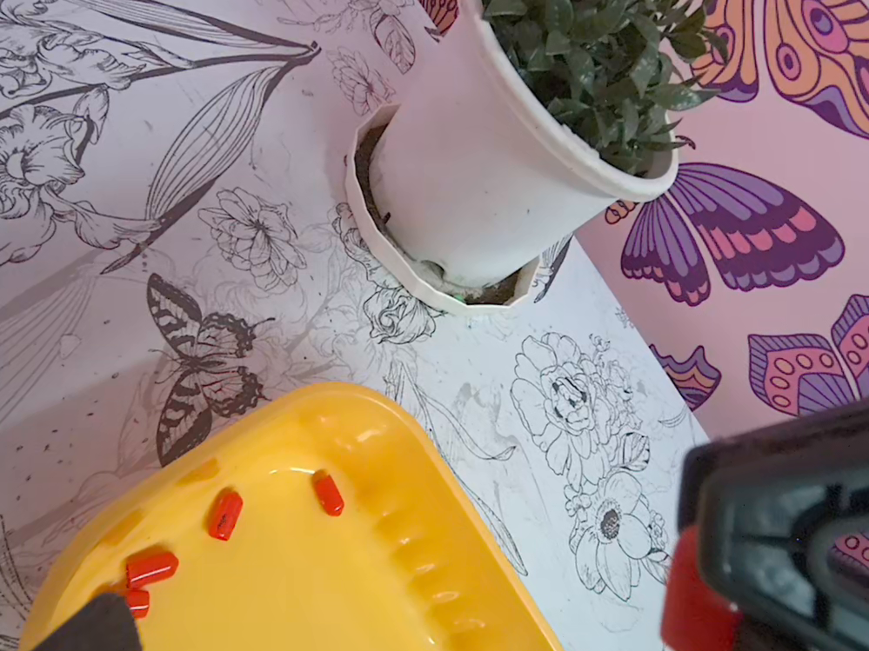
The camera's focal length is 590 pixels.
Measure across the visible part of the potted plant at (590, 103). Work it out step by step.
Real span ~ 16.0 cm
Opposite edges: (446, 39), (680, 143)
Span in the image = sqrt((680 - 446)**2 + (143 - 39)**2) = 256 px
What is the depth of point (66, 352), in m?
0.257
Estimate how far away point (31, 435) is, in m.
0.236
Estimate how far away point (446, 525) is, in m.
0.267
